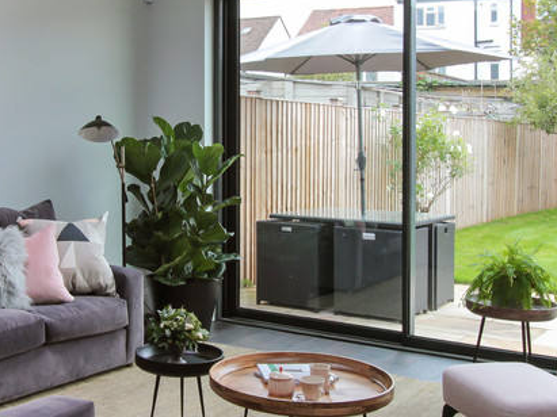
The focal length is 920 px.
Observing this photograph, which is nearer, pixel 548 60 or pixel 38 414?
pixel 38 414

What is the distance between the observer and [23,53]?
5.72 m

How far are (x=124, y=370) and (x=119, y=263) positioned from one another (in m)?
1.44

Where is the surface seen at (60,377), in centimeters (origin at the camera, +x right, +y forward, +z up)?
(-116, 480, -90)

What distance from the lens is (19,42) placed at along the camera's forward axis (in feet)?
18.7

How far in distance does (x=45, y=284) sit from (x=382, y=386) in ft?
6.70

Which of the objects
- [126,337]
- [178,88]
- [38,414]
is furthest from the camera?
[178,88]

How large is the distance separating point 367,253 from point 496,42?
158cm

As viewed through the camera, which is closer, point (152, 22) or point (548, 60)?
point (548, 60)

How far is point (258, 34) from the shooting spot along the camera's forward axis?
6679 mm

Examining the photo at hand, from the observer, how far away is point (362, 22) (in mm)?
6220

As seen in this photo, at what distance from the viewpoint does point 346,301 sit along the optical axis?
6.41 m

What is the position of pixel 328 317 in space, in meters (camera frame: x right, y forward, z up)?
(0.34, 6.47, -0.76)

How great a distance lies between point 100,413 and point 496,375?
1852 mm

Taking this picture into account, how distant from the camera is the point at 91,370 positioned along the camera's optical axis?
16.4ft

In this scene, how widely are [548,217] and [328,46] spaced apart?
180 centimetres

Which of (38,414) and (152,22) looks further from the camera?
(152,22)

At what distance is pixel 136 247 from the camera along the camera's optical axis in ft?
20.0

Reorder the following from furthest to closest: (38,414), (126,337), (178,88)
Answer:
1. (178,88)
2. (126,337)
3. (38,414)

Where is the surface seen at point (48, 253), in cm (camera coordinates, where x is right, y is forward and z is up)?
(-128, 501, -25)

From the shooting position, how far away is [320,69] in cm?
637

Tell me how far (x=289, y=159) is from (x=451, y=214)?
1237 mm

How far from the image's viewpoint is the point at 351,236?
20.9 feet
